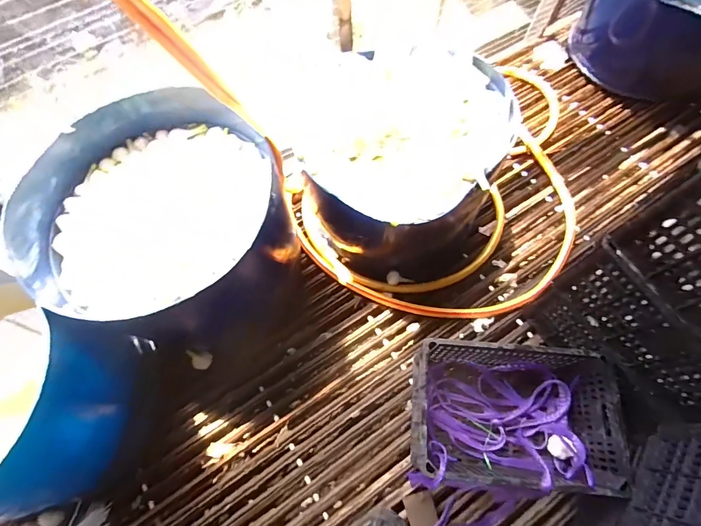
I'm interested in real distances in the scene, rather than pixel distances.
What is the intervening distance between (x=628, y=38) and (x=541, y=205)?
2.514ft

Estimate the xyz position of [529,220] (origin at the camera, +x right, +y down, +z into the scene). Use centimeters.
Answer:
(65.2, -15.5, 134.5)

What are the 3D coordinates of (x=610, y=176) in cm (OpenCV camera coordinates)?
(100.9, -33.5, 143.1)

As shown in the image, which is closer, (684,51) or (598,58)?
(684,51)

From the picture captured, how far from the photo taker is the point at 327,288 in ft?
4.059

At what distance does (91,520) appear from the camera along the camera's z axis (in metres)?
0.983

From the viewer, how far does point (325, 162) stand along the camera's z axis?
0.982 metres

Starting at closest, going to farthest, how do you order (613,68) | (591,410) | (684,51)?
(591,410) → (684,51) → (613,68)

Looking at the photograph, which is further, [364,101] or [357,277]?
[357,277]

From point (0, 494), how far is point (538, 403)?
1.252 m

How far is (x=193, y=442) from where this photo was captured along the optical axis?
1077mm

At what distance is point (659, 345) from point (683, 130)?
3.662ft

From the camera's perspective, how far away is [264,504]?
1.028 meters

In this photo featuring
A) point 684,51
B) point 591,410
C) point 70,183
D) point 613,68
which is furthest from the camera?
point 613,68

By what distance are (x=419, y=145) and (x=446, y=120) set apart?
9.8 centimetres

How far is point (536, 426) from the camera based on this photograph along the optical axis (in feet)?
3.323

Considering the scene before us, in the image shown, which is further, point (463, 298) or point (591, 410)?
point (463, 298)

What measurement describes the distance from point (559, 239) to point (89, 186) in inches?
57.01

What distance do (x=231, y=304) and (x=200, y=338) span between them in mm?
157

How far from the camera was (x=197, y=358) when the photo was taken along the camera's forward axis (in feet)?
3.688

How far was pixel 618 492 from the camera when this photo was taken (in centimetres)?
77.5

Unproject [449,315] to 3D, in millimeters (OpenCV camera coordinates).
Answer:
(319, 166, 1183)

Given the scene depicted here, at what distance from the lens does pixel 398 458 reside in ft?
3.502
